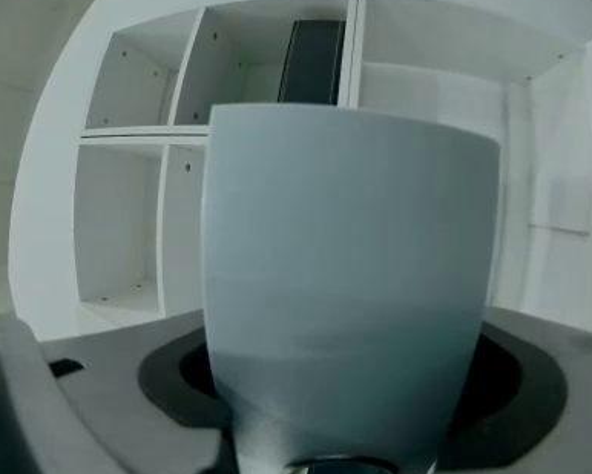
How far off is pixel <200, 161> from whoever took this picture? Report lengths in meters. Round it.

0.47 m

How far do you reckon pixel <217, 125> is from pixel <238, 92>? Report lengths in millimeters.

613 mm

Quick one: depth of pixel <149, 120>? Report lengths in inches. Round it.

25 in

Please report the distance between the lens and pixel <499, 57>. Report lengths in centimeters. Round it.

30 cm

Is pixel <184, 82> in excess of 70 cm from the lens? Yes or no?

no

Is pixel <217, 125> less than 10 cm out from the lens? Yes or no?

yes

